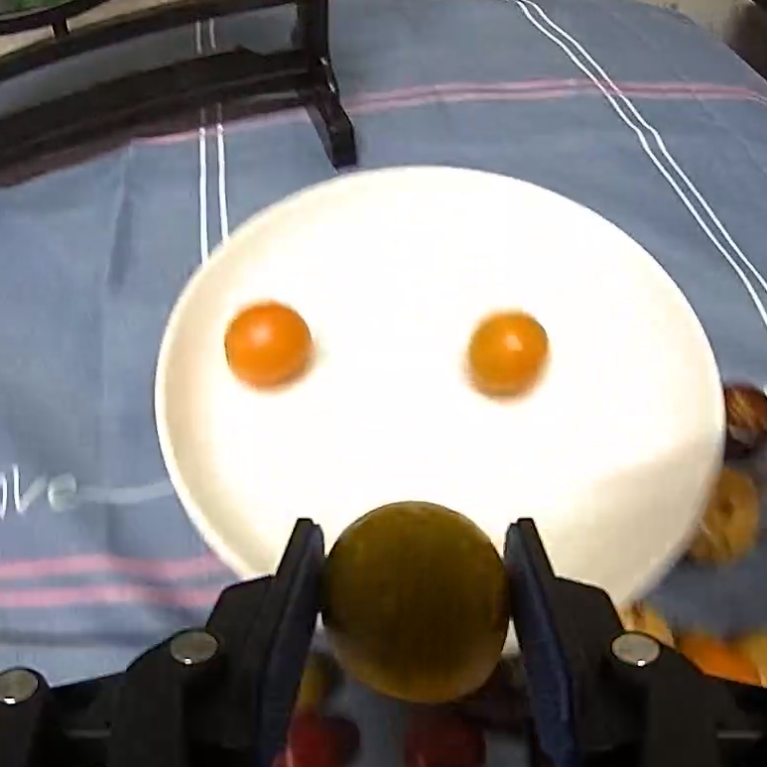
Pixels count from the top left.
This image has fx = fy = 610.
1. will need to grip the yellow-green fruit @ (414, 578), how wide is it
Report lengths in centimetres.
3.4 cm
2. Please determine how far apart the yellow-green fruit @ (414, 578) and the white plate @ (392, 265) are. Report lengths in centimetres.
23.9 cm
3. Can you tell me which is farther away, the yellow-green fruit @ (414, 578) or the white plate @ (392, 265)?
the white plate
